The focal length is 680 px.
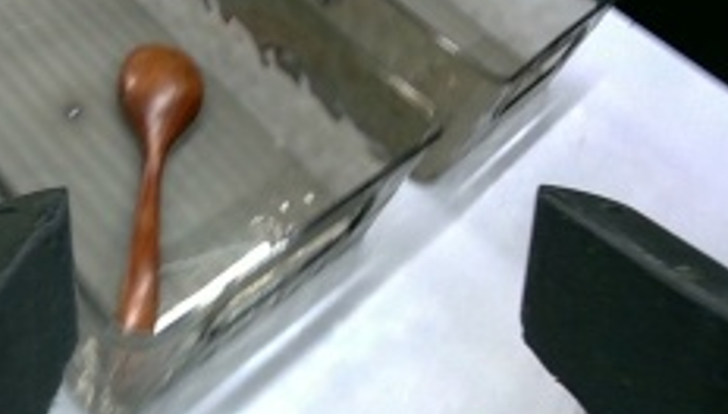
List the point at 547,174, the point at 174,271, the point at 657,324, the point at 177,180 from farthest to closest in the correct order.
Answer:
the point at 547,174
the point at 177,180
the point at 174,271
the point at 657,324

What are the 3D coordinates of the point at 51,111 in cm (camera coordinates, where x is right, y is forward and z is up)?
(-14.2, 29.1, 4.4)

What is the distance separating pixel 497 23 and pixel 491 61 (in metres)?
0.029

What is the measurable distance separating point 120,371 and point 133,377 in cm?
1.1

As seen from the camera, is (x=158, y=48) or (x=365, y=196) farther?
(x=158, y=48)

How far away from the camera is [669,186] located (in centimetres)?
43.6

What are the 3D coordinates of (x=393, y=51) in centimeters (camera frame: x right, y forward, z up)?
(1.3, 32.0, 7.2)

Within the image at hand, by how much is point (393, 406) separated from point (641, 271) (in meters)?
0.210

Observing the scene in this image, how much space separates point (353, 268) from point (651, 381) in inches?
9.08

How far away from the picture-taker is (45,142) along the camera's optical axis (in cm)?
28.1

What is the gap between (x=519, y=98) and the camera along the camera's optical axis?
0.377 metres

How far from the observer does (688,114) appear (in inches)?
19.38

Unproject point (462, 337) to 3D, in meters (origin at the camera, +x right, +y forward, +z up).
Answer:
(0.041, 0.312, -0.057)

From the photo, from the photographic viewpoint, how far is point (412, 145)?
0.252 metres

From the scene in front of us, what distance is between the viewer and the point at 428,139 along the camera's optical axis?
0.259 m

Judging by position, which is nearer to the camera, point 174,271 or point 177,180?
point 174,271

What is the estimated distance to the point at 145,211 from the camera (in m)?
0.269

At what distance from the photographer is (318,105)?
30.4 cm

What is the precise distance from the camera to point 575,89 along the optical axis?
1.515ft

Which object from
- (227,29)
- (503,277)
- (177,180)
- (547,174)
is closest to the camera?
(177,180)

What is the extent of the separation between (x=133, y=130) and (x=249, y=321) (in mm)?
110

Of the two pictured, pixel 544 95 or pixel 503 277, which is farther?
pixel 544 95

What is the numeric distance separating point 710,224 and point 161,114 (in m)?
0.319
